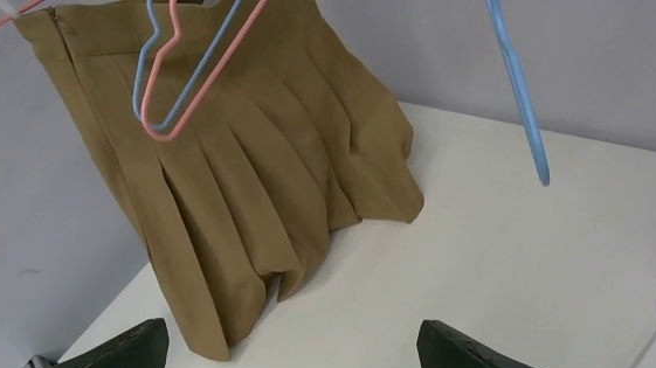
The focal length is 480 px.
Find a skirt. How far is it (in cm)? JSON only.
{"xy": [291, 152], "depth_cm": 56.2}
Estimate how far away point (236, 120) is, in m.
0.54
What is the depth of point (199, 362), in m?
0.65
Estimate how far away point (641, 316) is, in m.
0.44
